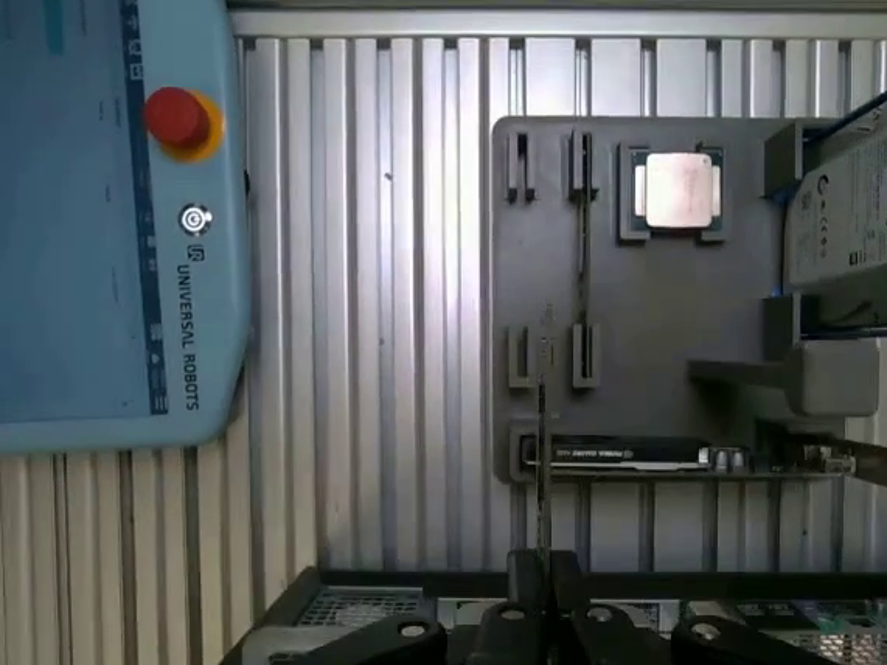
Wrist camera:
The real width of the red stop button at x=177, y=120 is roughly 3 cm.
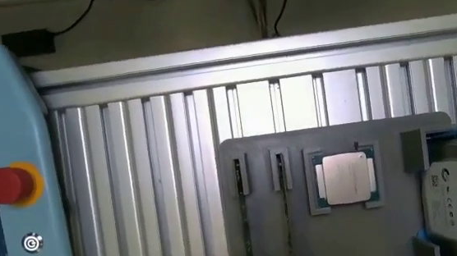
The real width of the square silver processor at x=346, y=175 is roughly 4 cm.
